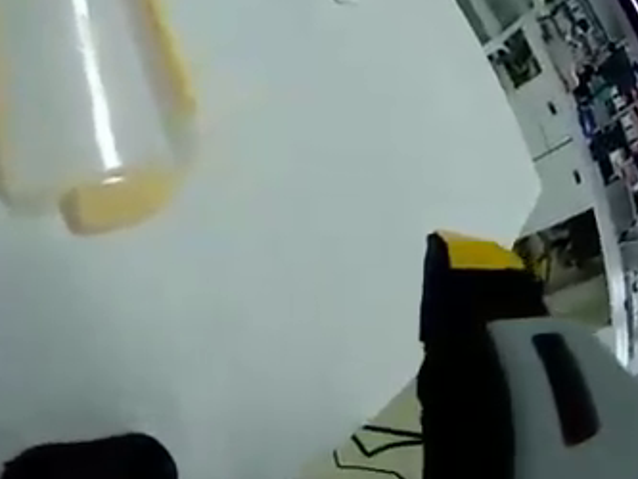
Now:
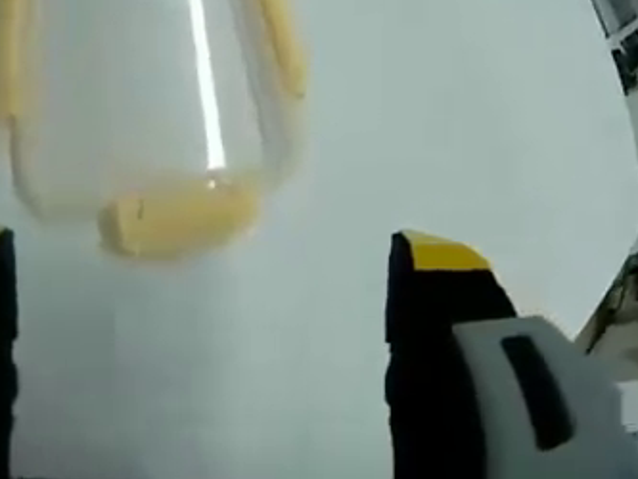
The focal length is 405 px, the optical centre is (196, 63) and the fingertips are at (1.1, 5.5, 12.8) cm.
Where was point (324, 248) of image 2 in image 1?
[233, 218]
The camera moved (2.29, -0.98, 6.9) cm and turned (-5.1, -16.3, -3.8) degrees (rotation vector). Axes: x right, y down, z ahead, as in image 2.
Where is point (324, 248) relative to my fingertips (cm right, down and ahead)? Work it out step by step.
Match in image 1: (233, 218)
Lens distortion: too large to triangulate
Estimated depth ~ 19.2 cm
Right of the camera ~ 6.8 cm
Down from the camera ~ 9.9 cm
Offset = (right, down, depth) - fingertips = (6.8, 9.9, 19.2) - (1.1, 5.5, 12.8) = (5.7, 4.4, 6.4) cm
Between the fingers? no
